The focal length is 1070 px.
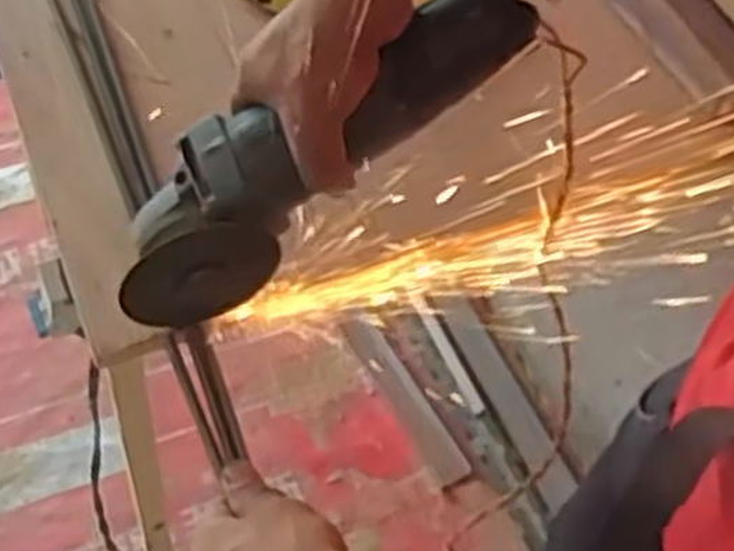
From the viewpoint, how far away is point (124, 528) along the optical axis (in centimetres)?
141.7

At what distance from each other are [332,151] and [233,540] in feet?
0.662

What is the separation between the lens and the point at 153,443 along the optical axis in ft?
4.867

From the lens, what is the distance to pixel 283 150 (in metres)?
0.579

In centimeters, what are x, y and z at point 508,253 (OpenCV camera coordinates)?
(9.2, -1.5, 71.7)

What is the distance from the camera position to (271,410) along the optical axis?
1.564 meters

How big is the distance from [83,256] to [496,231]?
0.872 ft

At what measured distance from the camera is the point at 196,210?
594 millimetres

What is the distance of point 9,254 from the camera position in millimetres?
1657

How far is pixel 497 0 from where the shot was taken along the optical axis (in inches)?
22.58

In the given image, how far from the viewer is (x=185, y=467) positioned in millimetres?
1484

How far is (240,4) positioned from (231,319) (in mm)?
284

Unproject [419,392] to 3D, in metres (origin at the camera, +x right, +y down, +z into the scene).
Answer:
(0.076, 0.171, 1.615)

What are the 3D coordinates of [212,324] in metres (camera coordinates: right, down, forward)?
(-0.093, 0.029, 0.646)

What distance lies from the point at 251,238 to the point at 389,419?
1.012 m

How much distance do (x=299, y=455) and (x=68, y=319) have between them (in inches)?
33.52

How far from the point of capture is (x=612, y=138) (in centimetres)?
72.9

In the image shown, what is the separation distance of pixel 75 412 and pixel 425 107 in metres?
1.065
